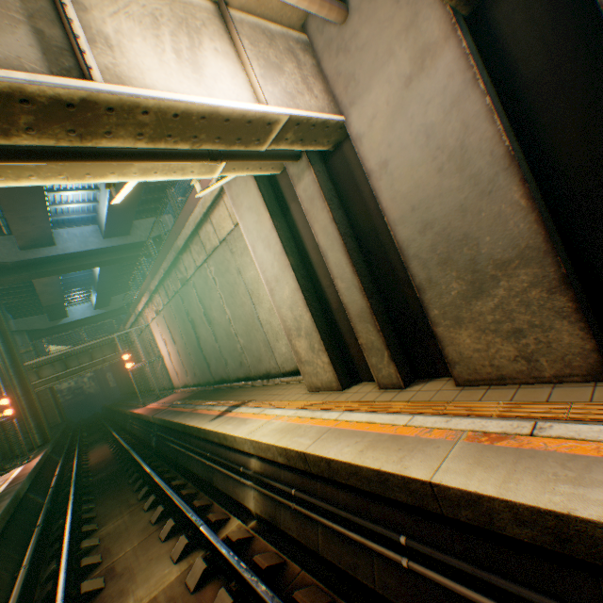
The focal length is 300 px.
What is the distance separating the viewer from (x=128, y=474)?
10.7 metres

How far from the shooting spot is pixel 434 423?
3605 millimetres

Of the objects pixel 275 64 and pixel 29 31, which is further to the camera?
pixel 275 64

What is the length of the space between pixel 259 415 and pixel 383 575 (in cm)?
410

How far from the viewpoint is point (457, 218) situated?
144 inches

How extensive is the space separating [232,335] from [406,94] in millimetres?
9369

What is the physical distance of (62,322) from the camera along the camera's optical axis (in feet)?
143

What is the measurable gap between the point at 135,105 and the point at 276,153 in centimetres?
251

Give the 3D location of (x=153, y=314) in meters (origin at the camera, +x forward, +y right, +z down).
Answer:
(18.86, -9.28, 0.80)

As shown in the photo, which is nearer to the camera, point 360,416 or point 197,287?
point 360,416

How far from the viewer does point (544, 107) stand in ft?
10.1

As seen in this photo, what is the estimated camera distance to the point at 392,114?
3863 mm

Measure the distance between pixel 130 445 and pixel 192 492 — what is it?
10.1m

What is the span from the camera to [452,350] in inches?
165

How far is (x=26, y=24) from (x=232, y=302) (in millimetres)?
8433

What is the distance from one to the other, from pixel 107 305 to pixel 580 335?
55.1 metres

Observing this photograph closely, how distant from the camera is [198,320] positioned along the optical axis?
44.3 feet

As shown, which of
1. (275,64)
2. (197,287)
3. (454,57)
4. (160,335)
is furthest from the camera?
(160,335)

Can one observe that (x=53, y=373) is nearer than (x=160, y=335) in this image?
No

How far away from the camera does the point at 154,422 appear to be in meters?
14.2

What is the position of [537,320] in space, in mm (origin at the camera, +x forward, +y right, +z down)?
(3359, 2630, 215)

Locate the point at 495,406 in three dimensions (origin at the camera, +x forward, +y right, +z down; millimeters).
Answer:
(3410, 2190, 1188)

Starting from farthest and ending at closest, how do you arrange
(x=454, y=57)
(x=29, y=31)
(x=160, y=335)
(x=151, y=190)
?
(x=151, y=190) > (x=160, y=335) > (x=454, y=57) > (x=29, y=31)
